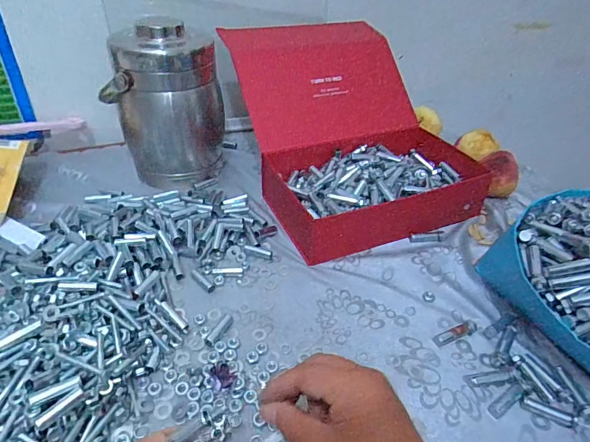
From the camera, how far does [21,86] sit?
2.207 feet

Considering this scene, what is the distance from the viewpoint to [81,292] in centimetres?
42.4

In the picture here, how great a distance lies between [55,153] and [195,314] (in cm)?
48.3

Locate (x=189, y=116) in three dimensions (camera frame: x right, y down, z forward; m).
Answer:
(-0.162, -0.161, 0.613)

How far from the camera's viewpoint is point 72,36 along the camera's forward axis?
2.179ft

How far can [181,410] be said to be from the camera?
0.37 m

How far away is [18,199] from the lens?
0.61 metres

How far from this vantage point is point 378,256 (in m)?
0.54

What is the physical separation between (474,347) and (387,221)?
20.0 cm

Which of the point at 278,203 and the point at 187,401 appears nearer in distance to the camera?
the point at 187,401

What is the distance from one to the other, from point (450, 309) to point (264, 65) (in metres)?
0.46

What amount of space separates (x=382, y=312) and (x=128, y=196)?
1.354 ft

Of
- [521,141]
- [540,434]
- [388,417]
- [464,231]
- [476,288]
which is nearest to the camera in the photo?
[388,417]

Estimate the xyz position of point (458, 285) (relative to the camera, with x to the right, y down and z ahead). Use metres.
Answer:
(0.206, 0.082, 0.503)

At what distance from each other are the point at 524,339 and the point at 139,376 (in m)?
0.41

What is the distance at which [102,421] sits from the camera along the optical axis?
0.35 m

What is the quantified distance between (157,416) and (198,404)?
0.04 metres

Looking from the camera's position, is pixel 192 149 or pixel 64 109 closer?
pixel 192 149

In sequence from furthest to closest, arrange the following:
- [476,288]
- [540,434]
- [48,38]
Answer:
[48,38], [476,288], [540,434]

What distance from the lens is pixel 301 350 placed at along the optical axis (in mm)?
425

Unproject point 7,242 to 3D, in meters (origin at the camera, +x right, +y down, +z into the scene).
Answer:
(-0.368, 0.027, 0.512)

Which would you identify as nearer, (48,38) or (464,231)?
(464,231)

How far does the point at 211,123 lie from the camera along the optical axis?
0.64m
